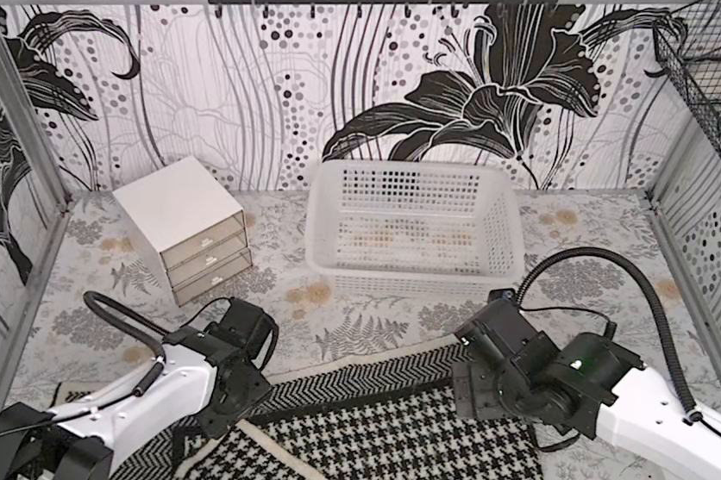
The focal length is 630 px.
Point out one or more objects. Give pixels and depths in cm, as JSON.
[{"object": "white plastic perforated basket", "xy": [378, 228], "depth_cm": 116.8}, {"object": "small white drawer cabinet", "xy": [197, 235], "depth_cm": 99.8}]
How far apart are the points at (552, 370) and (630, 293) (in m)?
0.616
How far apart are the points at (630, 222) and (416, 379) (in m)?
0.549
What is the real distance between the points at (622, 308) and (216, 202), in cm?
70.2
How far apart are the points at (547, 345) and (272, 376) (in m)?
0.487
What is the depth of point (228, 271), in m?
1.086
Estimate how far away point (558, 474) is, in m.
0.884
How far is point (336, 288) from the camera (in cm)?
105.3
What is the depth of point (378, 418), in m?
0.926
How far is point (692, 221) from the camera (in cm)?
118.3
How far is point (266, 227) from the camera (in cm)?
118.2
